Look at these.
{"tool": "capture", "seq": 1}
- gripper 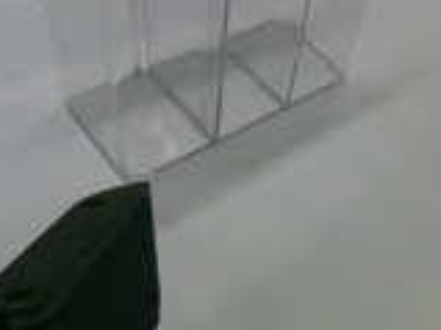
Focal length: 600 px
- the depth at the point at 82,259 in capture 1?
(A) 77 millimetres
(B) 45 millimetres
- (A) 77 millimetres
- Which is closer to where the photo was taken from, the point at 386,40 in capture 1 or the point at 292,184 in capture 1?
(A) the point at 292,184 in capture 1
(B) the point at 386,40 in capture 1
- (A) the point at 292,184 in capture 1
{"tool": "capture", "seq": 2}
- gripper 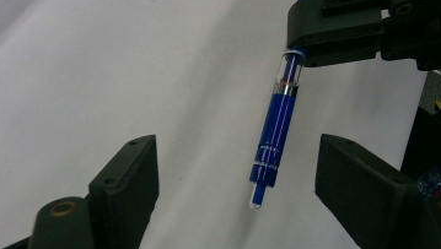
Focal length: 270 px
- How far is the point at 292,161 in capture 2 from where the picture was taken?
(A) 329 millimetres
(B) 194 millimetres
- (B) 194 millimetres
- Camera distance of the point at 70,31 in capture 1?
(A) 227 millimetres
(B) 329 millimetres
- (A) 227 millimetres
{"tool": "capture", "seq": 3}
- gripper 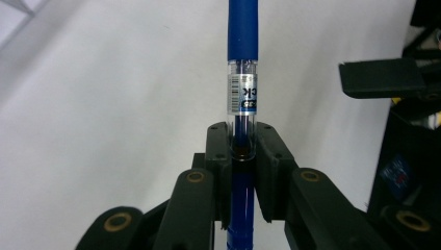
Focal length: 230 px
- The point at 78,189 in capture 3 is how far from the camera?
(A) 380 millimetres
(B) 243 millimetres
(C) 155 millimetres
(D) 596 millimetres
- (C) 155 millimetres
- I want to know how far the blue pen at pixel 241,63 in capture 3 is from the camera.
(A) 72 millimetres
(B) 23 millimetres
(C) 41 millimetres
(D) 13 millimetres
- (A) 72 millimetres
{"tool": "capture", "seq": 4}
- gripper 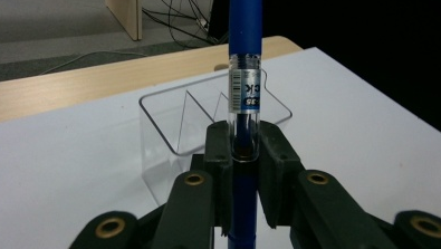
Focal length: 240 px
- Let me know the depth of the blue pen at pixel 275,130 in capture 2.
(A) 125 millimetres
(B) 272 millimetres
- (A) 125 millimetres
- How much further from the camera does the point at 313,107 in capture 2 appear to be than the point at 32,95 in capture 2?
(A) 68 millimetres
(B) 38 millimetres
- (B) 38 millimetres
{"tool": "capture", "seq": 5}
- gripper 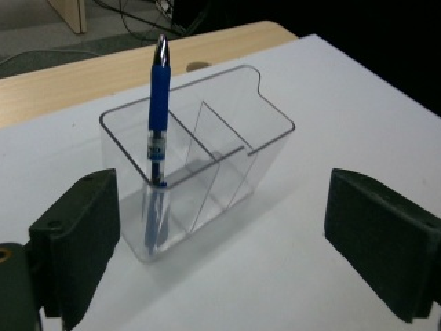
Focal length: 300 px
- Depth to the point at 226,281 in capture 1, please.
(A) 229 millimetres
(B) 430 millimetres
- (A) 229 millimetres
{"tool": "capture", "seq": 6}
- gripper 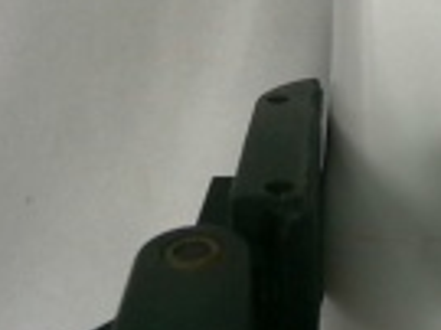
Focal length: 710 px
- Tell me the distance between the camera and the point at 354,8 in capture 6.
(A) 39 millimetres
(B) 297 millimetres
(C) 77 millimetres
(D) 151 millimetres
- (C) 77 millimetres
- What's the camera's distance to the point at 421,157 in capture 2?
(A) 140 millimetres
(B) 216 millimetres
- (B) 216 millimetres
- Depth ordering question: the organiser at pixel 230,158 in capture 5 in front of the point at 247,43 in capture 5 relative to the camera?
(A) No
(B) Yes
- (B) Yes
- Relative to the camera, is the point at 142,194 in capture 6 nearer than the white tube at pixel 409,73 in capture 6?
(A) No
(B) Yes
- (A) No
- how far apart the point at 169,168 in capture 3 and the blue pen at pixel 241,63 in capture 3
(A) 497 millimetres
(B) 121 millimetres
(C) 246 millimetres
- (B) 121 millimetres
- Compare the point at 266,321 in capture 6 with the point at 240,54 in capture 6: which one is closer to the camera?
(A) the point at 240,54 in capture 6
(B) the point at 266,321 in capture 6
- (B) the point at 266,321 in capture 6
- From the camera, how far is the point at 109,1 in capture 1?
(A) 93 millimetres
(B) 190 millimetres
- (B) 190 millimetres
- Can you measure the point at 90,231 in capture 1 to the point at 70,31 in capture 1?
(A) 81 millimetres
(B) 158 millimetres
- (B) 158 millimetres
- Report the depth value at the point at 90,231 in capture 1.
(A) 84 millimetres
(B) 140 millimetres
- (A) 84 millimetres
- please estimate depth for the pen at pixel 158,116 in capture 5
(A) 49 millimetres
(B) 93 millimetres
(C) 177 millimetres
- (C) 177 millimetres
